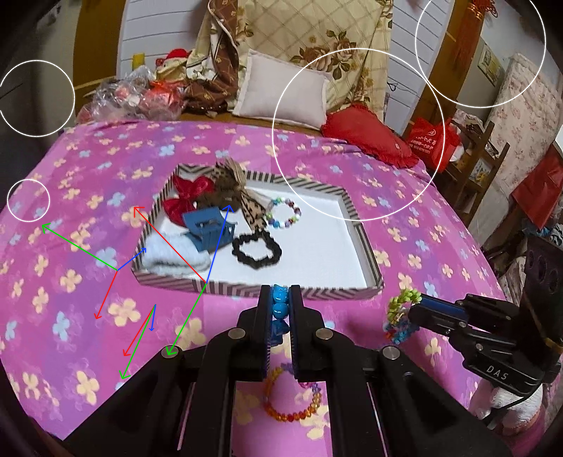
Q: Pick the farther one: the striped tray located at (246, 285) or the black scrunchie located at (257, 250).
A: the black scrunchie
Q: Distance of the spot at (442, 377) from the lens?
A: 21.9 centimeters
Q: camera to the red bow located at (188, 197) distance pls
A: 31.9 centimeters
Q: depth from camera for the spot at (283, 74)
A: 77.1 centimeters
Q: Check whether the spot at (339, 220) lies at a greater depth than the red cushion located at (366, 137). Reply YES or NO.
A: NO
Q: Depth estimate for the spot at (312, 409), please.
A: 18.0 centimeters
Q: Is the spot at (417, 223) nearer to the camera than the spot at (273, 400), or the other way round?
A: the spot at (273, 400)
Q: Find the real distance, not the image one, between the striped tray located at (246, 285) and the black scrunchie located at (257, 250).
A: 8.6 centimeters
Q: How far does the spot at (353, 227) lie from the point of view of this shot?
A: 37.3 centimeters
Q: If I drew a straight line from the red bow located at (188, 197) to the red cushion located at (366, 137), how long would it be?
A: 70.5 centimeters
